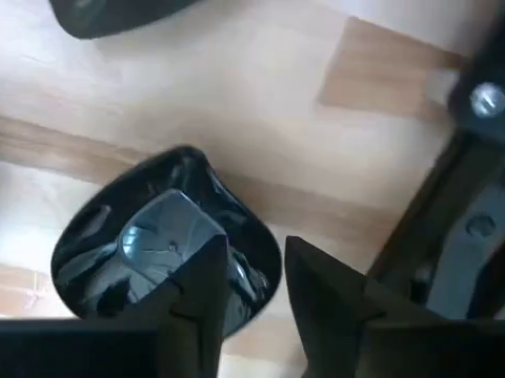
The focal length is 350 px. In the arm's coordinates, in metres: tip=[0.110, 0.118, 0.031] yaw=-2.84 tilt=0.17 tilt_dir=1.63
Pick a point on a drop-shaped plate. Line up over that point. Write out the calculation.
Drop-shaped plate: at (130, 252)
Where the gripper would land: (254, 185)
Error right in the picture ≈ -0.044 m
Error up in the picture ≈ -0.011 m
Picture right, in the arm's axes = (cos(yaw), sin(yaw)) = (cos(-2.84), sin(-2.84)) = (-0.955, -0.297)
Picture up, in the arm's axes = (-sin(yaw), cos(yaw)) = (0.297, -0.955)
Move = error right × picture right + error up × picture up = -0.044 × (-0.955, -0.297) + (-0.011) × (0.297, -0.955) = (0.039, 0.024) m
Target = tip + move = (0.110, 0.118) + (0.039, 0.024) = (0.149, 0.142) m
Length of the move = √(0.039² + 0.024²) = 0.046 m
Already lined up (within 0.02 m)? 0.046 ≥ 0.02, so no
